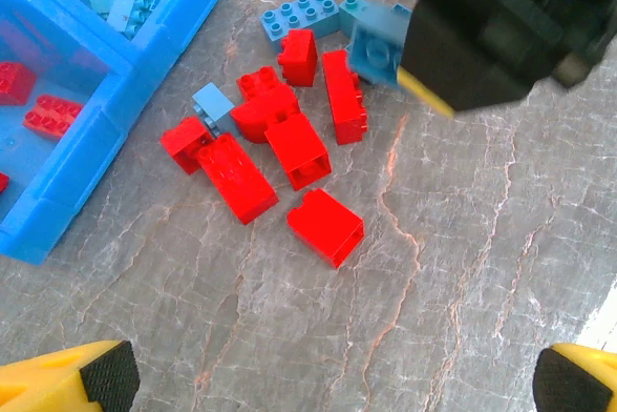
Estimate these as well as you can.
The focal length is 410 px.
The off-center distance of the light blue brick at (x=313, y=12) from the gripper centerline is 0.021 m to the left.
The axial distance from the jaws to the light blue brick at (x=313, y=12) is 0.313 m.
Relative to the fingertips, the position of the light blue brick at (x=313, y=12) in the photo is higher.
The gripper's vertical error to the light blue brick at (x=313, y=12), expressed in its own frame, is 0.070 m up.
